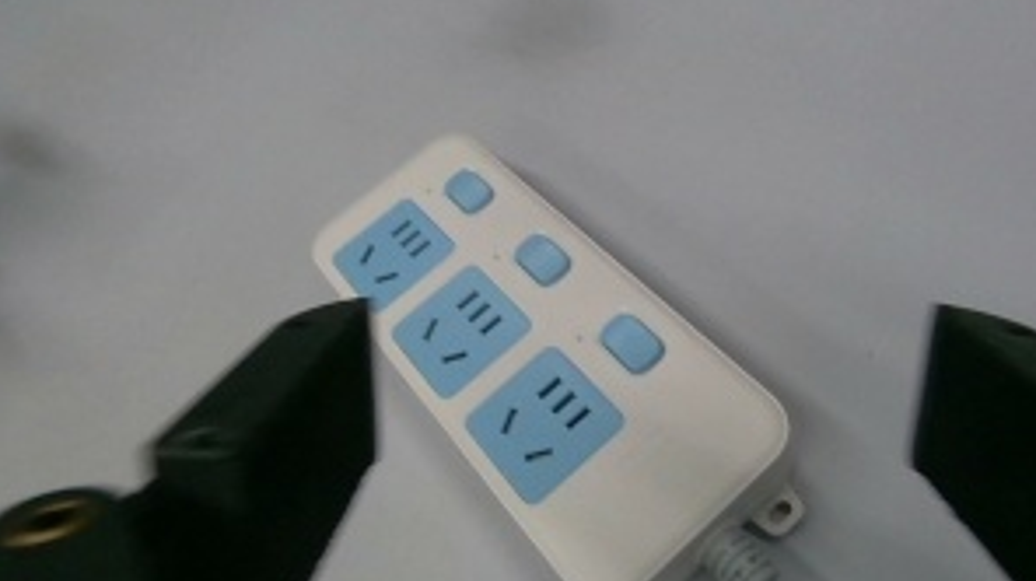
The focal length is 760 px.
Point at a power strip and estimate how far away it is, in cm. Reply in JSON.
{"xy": [617, 435], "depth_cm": 20.0}
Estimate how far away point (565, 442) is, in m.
0.203
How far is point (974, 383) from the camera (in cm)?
8.7
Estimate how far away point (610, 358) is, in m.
0.212
